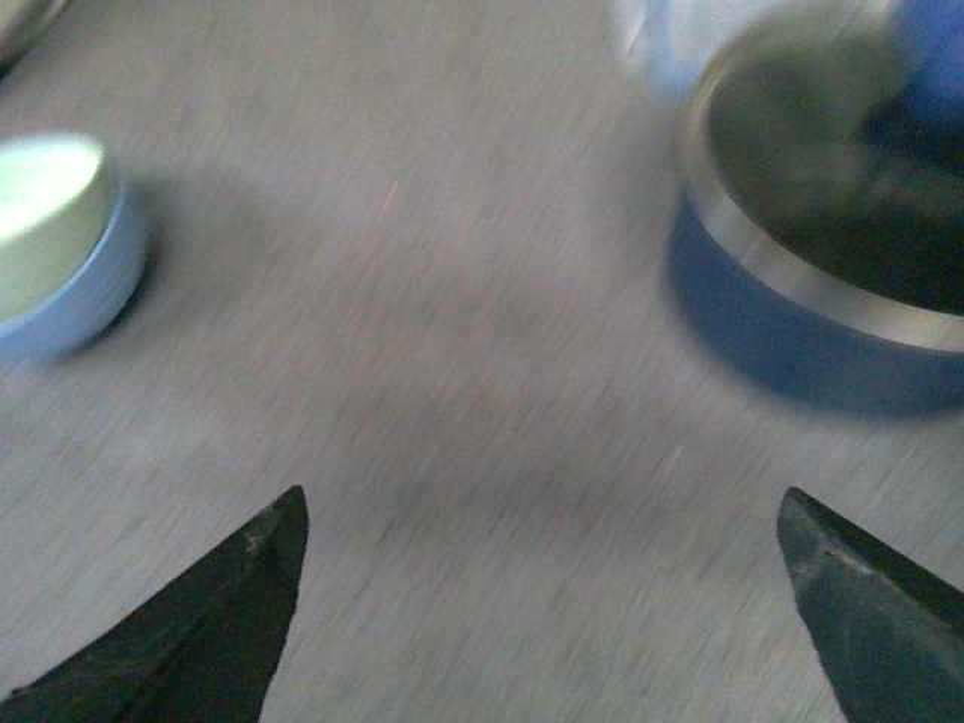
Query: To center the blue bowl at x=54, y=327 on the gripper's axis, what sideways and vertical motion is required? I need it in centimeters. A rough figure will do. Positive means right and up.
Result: (-22, -6)
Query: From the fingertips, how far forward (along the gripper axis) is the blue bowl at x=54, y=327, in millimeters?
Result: 185
